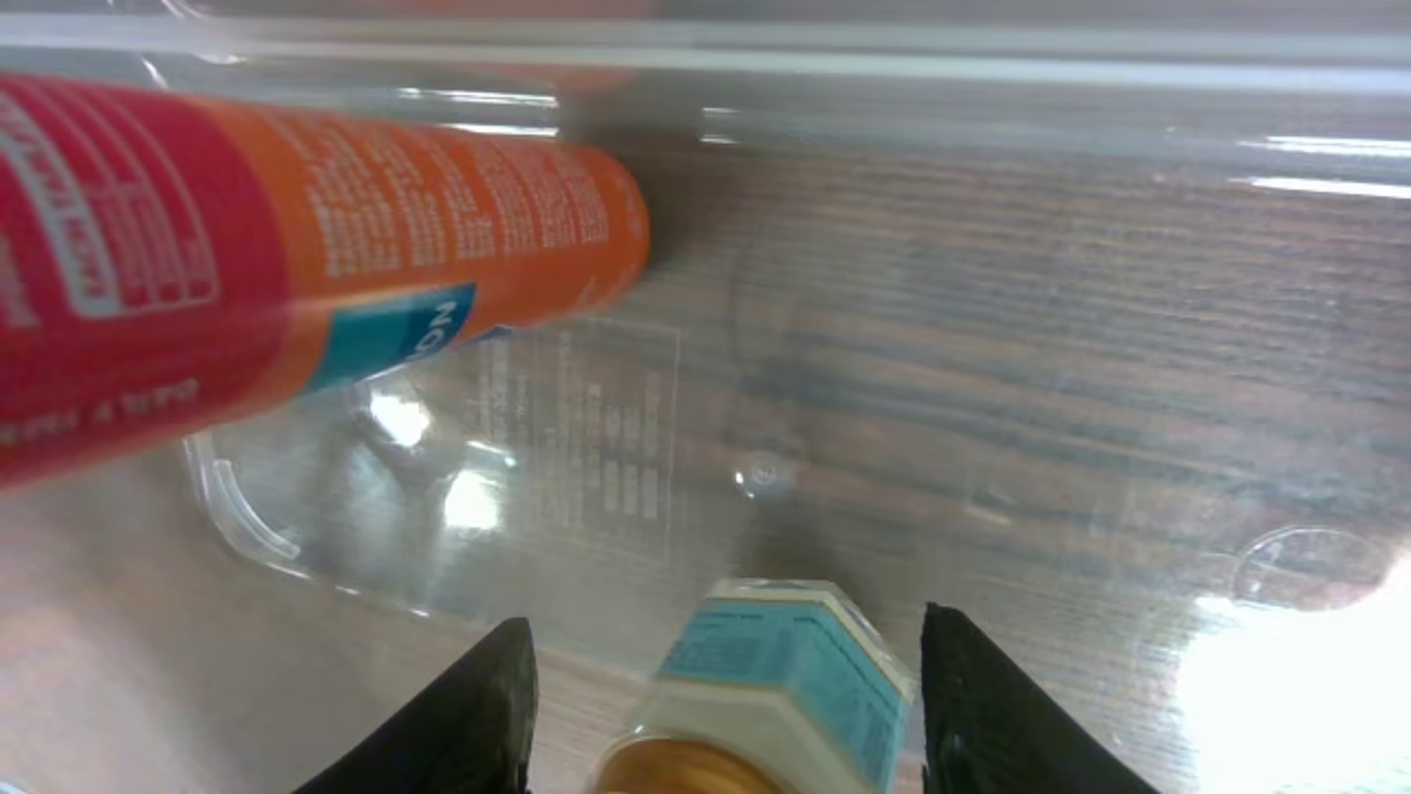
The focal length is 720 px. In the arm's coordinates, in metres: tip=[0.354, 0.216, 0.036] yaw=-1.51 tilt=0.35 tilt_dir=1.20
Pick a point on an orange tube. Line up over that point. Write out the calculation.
Orange tube: pixel (256, 250)
Going straight down, the gripper lands at: (773, 519)
Error right in the image ≈ -0.022 m
Error up in the image ≈ 0.055 m
Image right, in the arm's axes = (cos(yaw), sin(yaw)) = (cos(-1.51), sin(-1.51)) = (0.061, -0.998)
Image up, in the arm's axes = (-sin(yaw), cos(yaw)) = (0.998, 0.061)
Move = error right × image right + error up × image up = -0.022 × (0.061, -0.998) + 0.055 × (0.998, 0.061) = (0.054, 0.025) m
Target = tip + move = (0.354, 0.216) + (0.054, 0.025) = (0.408, 0.241) m
Distance to move = √(0.054² + 0.025²) = 0.060 m
Lined up to begin with (within 0.02 m)? 0.060 ≥ 0.02, so no
